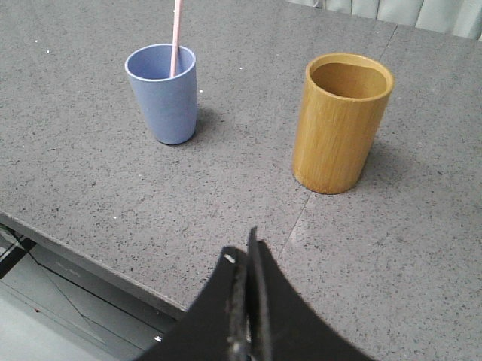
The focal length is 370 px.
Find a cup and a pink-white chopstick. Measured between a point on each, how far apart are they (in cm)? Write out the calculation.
Cup: pixel (163, 93), depth ≈ 40.5 cm
Pink-white chopstick: pixel (177, 34), depth ≈ 43.3 cm
Difference across the image ≈ 7.4 cm
Depth difference = 43.3 - 40.5 = 2.8 cm
Total distance = √(difference across the image² + depth difference²) = √(7.4² + 2.8²) = 7.9 cm
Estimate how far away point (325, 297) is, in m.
0.340
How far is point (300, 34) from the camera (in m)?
0.672
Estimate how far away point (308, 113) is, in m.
0.361
